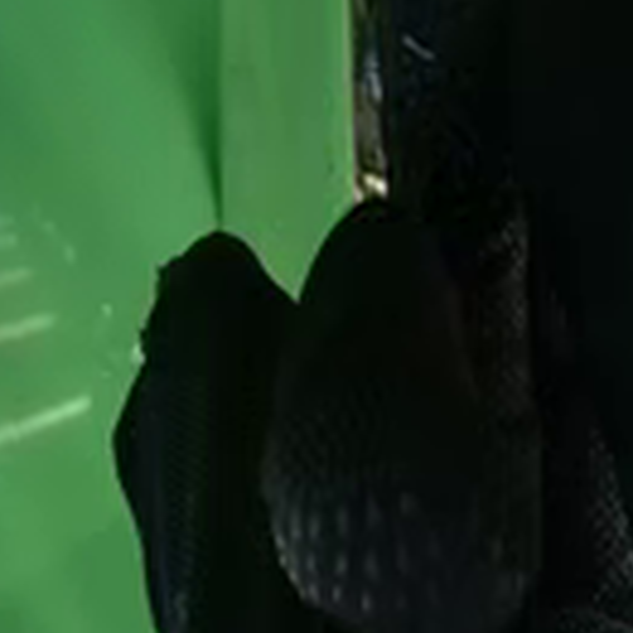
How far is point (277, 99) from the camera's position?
4.236ft

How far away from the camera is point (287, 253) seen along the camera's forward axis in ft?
4.451

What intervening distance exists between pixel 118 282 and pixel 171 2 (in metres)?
0.332

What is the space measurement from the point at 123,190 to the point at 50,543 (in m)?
0.406

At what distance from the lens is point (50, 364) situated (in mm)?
1107

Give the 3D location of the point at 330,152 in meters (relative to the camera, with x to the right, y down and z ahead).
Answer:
(0.040, -0.234, 1.390)

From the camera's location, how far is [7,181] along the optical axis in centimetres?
103.5

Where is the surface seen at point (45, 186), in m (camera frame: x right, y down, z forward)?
(-0.479, -0.133, 1.067)

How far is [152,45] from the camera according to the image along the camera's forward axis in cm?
113.2

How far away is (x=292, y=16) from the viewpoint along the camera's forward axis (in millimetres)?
1287

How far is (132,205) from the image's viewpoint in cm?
115.1

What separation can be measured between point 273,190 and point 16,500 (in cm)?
60.4

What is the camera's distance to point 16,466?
3.596 ft

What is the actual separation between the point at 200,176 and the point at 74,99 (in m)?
0.249

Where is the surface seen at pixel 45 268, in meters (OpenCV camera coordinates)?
(-0.486, -0.051, 1.085)

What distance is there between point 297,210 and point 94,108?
1.508 feet

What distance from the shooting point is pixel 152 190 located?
3.829ft

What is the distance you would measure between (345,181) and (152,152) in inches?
18.56
